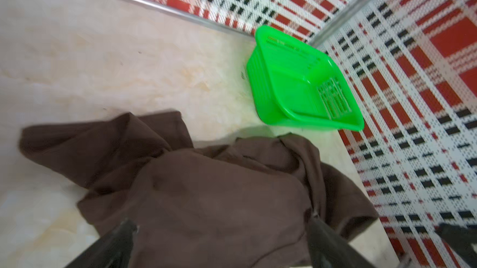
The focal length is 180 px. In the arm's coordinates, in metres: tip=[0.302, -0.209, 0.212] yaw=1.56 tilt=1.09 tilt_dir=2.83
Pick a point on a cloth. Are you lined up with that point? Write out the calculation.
Cloth: pixel (220, 205)
Where the gripper would land if it went straight down: (148, 237)
Offset right in the image ≈ 0.074 m
Offset up in the image ≈ 0.034 m
Image right, in the arm's axes = (cos(yaw), sin(yaw)) = (cos(1.56), sin(1.56)) = (0.011, 1.000)
Image up, in the arm's axes = (-sin(yaw), cos(yaw)) = (-1.000, 0.011)
Move = offset right × image right + offset up × image up = 0.074 × (0.011, 1.000) + 0.034 × (-1.000, 0.011) = (-0.033, 0.074) m
Target = tip + move = (0.302, -0.209) + (-0.033, 0.074) = (0.269, -0.135) m
Length of the move = √((-0.033)² + 0.074²) = 0.081 m
Lined up (within 0.02 m)? 0.081 ≥ 0.02, so no
